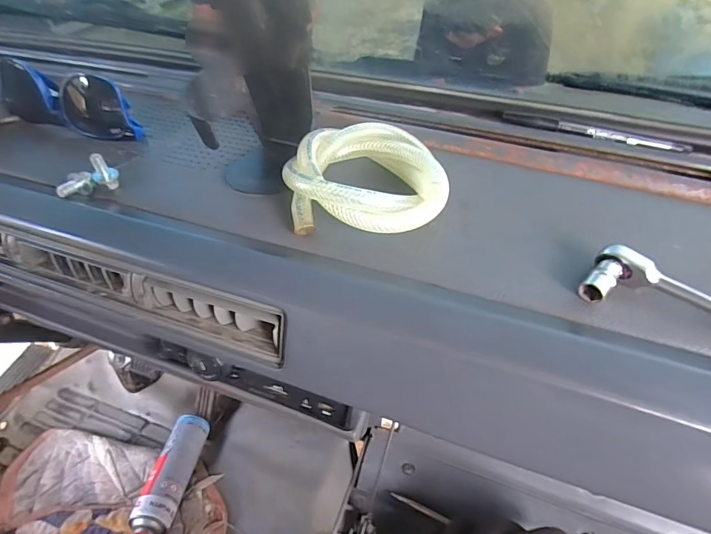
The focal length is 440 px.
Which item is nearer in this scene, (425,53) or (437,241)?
(437,241)

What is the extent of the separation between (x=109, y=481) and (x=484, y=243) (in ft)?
2.854

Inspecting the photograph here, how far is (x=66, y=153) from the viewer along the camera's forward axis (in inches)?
14.46

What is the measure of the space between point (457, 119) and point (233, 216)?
0.219 metres

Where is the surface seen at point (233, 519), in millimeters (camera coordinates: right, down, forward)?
(-209, 435, 752)

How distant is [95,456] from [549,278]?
2.993ft

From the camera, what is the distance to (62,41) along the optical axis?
1.637ft

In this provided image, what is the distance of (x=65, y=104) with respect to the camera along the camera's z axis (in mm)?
381

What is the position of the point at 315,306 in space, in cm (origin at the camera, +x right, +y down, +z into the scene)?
(-2.2, 2.2, 24.1)

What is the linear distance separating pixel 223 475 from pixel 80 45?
70.2 cm

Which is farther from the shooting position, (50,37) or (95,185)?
(50,37)

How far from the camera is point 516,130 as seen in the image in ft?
1.180

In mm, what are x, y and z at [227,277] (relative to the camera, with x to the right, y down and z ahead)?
(-77, 7, 263)

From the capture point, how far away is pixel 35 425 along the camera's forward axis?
94.8 cm

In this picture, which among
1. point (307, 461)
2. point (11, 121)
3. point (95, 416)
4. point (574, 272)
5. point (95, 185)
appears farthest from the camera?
point (95, 416)

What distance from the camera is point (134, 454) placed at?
32.74 inches

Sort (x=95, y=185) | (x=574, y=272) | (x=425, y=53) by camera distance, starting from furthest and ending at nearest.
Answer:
(x=425, y=53), (x=95, y=185), (x=574, y=272)

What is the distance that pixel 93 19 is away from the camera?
47.3 cm

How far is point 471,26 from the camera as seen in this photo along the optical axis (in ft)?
4.302

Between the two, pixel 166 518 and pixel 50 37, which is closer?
pixel 50 37

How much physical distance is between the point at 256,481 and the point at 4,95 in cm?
69.5

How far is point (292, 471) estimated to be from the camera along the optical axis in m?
0.813

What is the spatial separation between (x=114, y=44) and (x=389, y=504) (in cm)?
55.6
